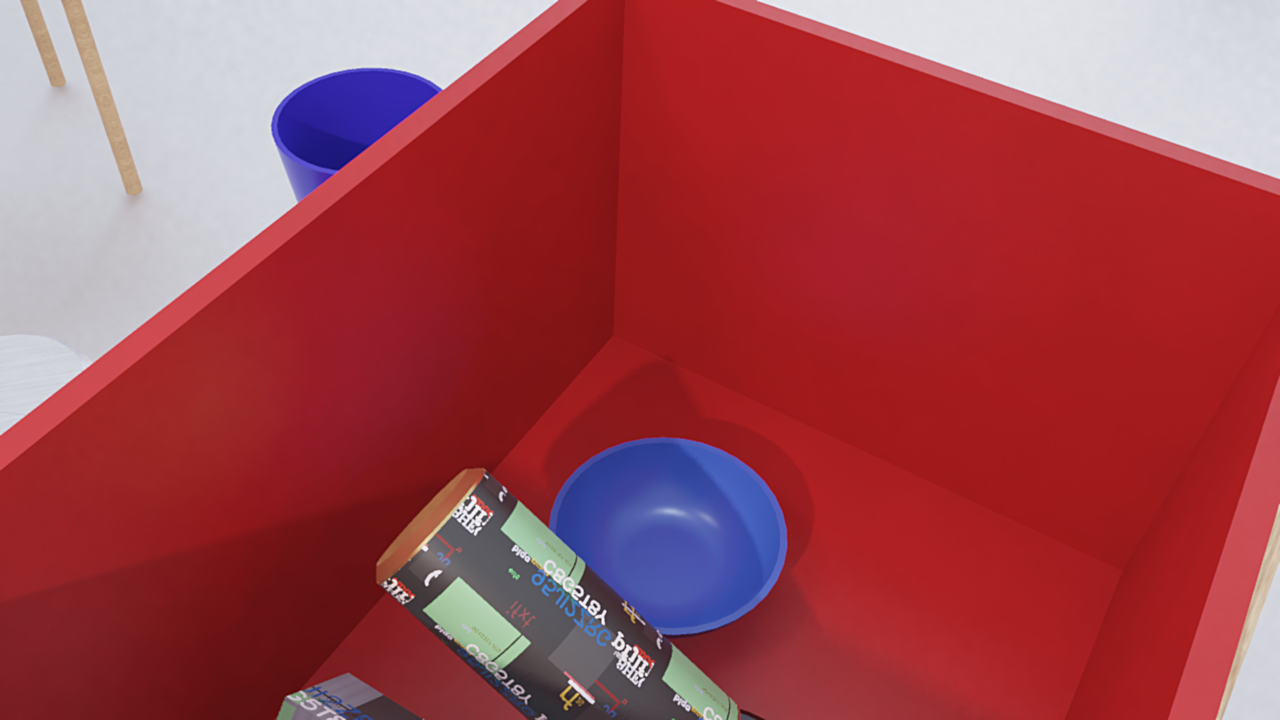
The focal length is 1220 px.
Operator: Check whether the distance from the camera to the bowl at 675,531 exceeds 100 cm.
Robot: No
Operator: Please tell me the depth of the point at 1072,17 as seen from the camera. (Unit: centimetres)
Robot: 259.7 cm
Operator: Now find how far the point at 742,256 is from the bowl at 675,531. (Unit: centimetres)
Robot: 13.3 cm
Operator: distance camera the point at 435,658
(Unit: centimetres)
Robot: 52.7 cm
Operator: The point at 719,214 and the point at 595,716: which of them is farther from the lens?
Robot: The point at 719,214
Operator: Camera-to-point at 844,434 range in centimetres?
Robot: 61.5 cm
Operator: distance camera the point at 742,256
(Unit: centimetres)
Robot: 57.5 cm
Operator: Say how far the point at 844,434 is from the point at 1072,17. (Unit: centimetres)
Robot: 227.6 cm
